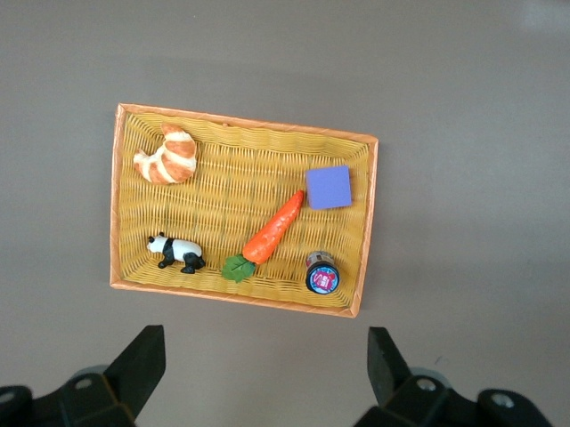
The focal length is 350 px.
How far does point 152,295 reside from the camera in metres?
0.601

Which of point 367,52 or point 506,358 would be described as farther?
point 506,358

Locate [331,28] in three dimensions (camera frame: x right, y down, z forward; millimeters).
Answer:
(71, -307, 556)

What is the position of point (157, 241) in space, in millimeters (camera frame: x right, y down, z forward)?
(-213, 39, 560)

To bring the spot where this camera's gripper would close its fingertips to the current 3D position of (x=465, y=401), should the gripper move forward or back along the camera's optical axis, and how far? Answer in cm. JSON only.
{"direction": "back", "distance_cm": 6.0}

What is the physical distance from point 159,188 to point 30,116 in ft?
0.805

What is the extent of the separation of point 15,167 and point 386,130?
0.625 meters

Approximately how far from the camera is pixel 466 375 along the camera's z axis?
0.618m

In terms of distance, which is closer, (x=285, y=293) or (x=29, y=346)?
(x=285, y=293)

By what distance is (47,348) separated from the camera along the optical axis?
610mm

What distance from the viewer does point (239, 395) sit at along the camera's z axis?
622 mm

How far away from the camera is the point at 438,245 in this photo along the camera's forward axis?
1.945 feet

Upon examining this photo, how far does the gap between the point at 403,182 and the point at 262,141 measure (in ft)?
0.804

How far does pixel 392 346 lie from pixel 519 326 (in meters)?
0.624

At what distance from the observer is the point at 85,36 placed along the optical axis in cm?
55.6

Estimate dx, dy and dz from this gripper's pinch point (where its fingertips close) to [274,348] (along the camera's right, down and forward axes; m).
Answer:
(-0.013, 0.171, 0.448)

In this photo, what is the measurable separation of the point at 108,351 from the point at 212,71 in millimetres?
521

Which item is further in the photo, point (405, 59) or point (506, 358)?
point (506, 358)

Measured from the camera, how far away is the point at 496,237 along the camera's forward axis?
0.592 m

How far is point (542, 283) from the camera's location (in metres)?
0.601

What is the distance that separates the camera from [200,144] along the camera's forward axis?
57.0 centimetres

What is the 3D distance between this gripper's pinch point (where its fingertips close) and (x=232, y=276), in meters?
0.395

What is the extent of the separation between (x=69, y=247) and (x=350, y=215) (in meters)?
0.482

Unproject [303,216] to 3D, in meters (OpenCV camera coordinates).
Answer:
(0.026, -0.001, 0.579)

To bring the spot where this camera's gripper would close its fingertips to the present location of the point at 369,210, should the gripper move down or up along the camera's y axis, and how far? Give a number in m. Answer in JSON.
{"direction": "up", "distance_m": 0.073}
